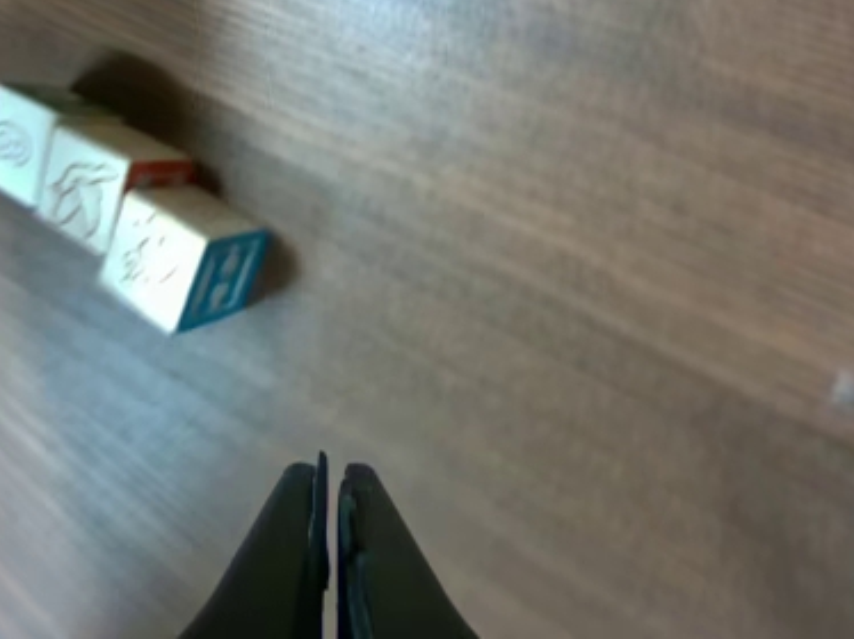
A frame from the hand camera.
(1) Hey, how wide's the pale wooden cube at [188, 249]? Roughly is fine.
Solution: About 40 millimetres.
